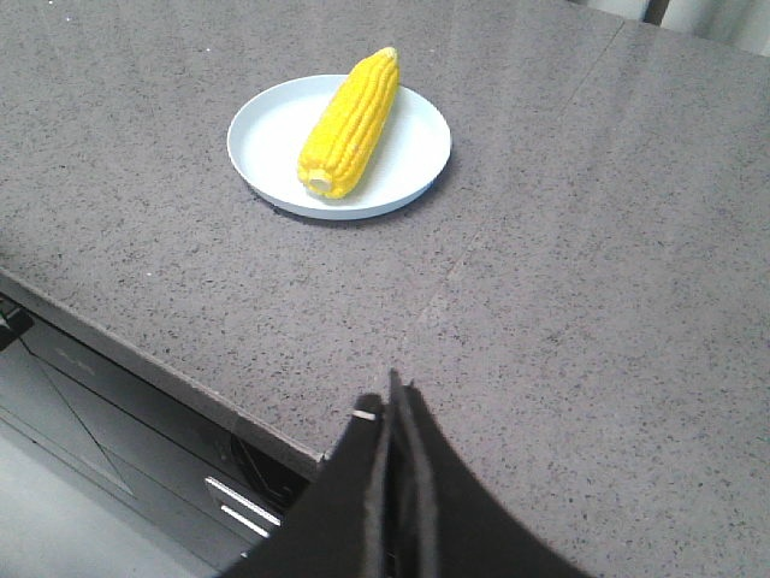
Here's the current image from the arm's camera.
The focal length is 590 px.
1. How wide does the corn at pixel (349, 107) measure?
around 4.9 cm
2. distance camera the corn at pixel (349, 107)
around 46.5 cm
